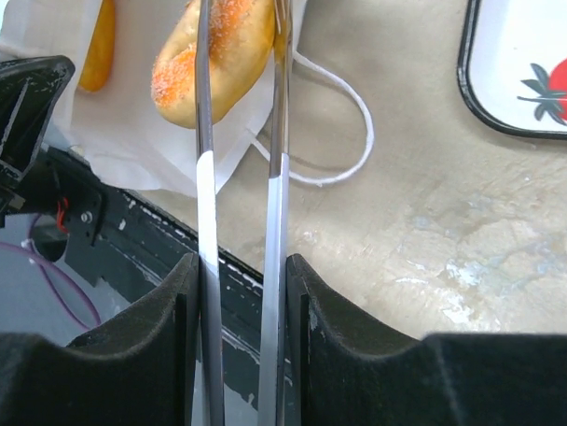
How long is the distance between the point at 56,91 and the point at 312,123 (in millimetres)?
187

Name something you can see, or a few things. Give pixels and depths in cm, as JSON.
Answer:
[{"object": "white strawberry-print tray", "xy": [500, 45], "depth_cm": 26.0}, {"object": "orange sesame bagel", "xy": [219, 45], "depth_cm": 19.9}]

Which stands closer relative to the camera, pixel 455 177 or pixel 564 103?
pixel 564 103

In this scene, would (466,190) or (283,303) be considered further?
(466,190)

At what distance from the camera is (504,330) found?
0.278 metres

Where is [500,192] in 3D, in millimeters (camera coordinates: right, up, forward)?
(139, 13, 272)

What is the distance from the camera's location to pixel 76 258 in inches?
18.99

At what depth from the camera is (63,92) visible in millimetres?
255

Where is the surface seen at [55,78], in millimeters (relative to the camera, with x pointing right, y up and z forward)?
(-139, 82, 234)

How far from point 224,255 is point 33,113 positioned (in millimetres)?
206

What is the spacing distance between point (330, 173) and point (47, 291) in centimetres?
43.2

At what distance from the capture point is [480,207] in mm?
278

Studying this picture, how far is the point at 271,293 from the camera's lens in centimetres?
13.9

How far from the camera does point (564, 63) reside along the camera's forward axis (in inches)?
9.74

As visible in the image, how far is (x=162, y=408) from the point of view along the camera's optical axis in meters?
0.077

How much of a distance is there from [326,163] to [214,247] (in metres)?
0.204

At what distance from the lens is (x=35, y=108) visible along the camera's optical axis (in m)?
0.229

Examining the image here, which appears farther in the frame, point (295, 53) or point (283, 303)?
point (295, 53)
